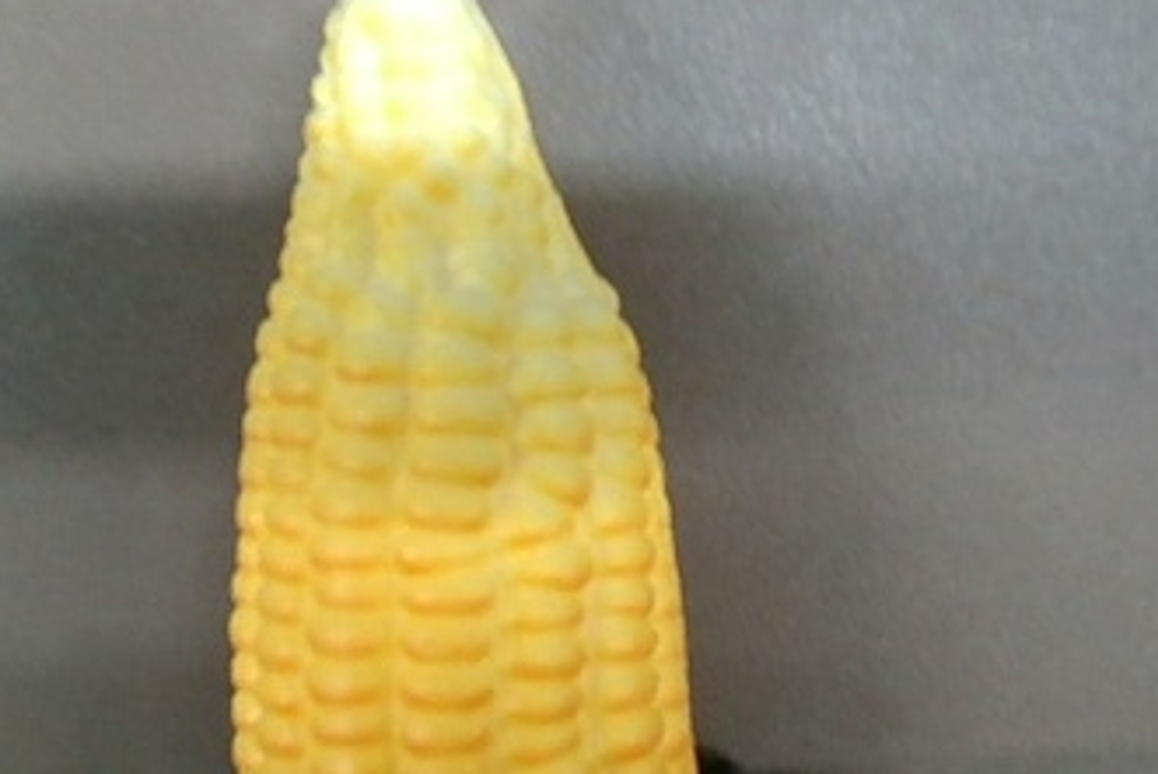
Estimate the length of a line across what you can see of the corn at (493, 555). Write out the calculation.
True size ≈ 4.0 cm
Edge pixels: (237, 561), (675, 551)
Size in pixels = √((675 - 237)² + (561 - 551)²) = 438 px
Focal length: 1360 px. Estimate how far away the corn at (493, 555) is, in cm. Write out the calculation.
Distance = focal length × true size / size in pixels = 1360 × 4.0 / 438 = 12.4 cm
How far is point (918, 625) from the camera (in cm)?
14.9
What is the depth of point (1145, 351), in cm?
14.5
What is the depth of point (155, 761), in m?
0.15
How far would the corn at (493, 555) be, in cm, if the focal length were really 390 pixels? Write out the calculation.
Distance = focal length × true size / size in pixels = 390 × 4.0 / 438 = 3.6 cm
